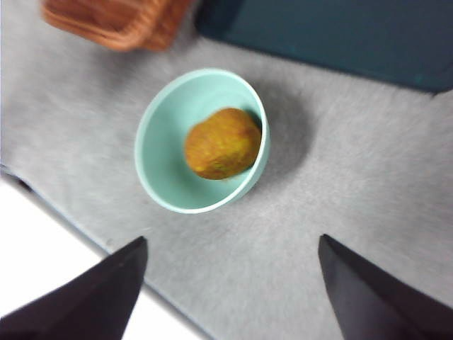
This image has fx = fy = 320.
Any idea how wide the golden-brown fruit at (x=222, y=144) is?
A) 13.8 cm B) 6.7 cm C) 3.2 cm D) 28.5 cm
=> B) 6.7 cm
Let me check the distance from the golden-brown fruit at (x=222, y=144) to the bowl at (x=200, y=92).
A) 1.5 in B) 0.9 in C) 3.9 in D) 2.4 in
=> D) 2.4 in
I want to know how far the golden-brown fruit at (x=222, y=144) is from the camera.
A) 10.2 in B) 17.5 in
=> A) 10.2 in
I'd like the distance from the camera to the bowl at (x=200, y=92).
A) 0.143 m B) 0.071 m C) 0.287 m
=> C) 0.287 m
